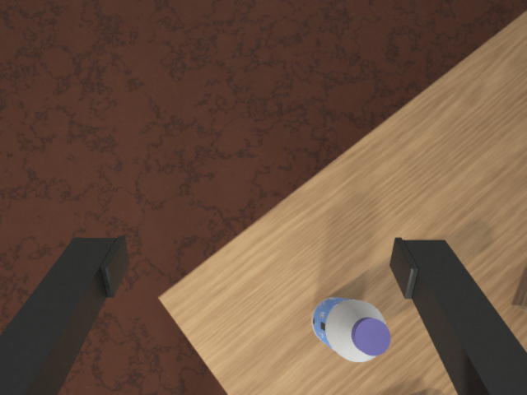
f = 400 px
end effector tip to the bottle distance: 25.4 cm
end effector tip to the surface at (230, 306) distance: 37.9 cm
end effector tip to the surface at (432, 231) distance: 44.5 cm
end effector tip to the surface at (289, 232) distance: 38.3 cm
